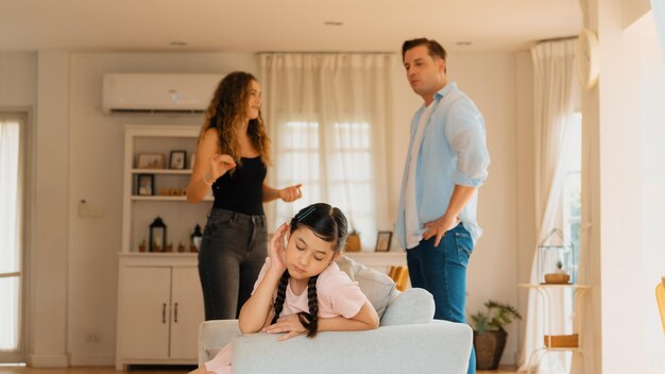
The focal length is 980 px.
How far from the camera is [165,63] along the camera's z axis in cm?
784

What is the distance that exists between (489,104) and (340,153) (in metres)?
1.25

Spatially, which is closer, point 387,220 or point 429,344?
point 429,344

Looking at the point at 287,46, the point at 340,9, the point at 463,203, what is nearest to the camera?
the point at 463,203

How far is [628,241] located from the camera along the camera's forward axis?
17.6 ft

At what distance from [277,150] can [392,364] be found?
5.16 metres

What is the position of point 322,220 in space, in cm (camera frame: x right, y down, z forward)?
(-3, 10, 279)

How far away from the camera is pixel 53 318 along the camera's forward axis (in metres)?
7.70

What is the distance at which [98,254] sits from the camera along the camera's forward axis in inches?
306

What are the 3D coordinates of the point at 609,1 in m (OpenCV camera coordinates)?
(1.52, -1.02, 5.39)

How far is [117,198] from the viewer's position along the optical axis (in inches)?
306

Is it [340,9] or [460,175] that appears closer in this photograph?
[460,175]

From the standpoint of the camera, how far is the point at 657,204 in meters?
5.70

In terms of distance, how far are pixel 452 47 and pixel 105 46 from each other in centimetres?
267

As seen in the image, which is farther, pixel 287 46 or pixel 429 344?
pixel 287 46

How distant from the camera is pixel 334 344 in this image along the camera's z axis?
2602 millimetres

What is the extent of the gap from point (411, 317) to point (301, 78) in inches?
198

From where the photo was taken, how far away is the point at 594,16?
5.50m

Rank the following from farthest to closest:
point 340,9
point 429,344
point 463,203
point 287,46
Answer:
point 287,46
point 340,9
point 463,203
point 429,344

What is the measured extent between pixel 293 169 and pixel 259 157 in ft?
11.5

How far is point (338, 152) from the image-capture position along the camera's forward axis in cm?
766

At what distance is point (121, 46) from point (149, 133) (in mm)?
714

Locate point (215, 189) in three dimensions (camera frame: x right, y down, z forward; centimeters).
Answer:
(-48, 1, 406)
